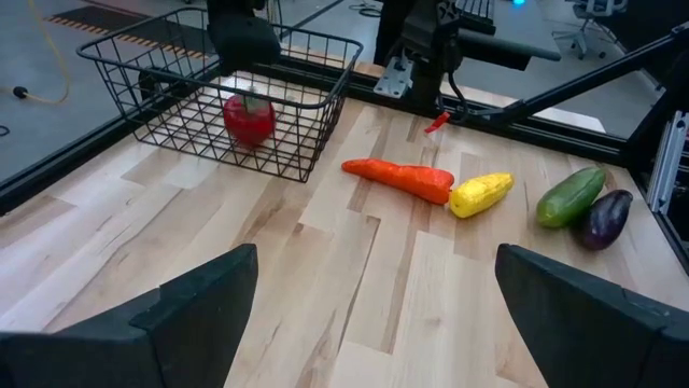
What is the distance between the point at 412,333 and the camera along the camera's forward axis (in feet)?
1.015

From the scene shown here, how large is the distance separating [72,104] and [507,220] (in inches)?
96.06

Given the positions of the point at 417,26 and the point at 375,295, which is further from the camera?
the point at 417,26

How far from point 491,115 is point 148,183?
53.0cm

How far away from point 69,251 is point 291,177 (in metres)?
0.238

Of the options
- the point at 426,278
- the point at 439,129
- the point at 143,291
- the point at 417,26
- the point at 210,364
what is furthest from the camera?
the point at 439,129

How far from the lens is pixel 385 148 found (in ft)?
1.726

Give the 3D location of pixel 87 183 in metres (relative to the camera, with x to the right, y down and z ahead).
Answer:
(-0.295, -0.015, 0.392)

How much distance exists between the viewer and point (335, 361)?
283 mm

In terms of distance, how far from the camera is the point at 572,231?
43.8cm

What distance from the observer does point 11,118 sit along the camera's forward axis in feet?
6.000

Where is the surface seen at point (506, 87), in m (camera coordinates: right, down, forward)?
(1.320, -0.908, 2.880)

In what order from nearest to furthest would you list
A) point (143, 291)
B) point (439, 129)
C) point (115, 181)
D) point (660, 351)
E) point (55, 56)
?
point (660, 351) < point (143, 291) < point (115, 181) < point (439, 129) < point (55, 56)

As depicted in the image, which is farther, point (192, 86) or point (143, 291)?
point (192, 86)

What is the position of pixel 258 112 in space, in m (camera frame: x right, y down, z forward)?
(-0.114, -0.109, 0.449)

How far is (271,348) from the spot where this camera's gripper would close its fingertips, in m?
0.216

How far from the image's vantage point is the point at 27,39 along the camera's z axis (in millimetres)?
2521

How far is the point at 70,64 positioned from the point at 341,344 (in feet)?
9.682

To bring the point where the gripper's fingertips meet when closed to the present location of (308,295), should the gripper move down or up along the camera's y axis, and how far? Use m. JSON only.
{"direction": "down", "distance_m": 0.073}

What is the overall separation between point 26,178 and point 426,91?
0.554 m

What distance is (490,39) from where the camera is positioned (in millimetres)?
809

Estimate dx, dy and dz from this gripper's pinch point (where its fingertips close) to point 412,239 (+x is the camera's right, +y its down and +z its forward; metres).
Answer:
(0.064, 0.029, 0.285)

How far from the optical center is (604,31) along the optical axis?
13.337ft

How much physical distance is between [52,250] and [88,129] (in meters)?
1.901

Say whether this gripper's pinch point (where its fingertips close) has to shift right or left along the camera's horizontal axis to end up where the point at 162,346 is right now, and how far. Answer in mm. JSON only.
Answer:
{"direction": "left", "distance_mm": 43}

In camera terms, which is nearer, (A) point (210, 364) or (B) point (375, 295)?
(A) point (210, 364)

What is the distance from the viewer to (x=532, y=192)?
0.490 m
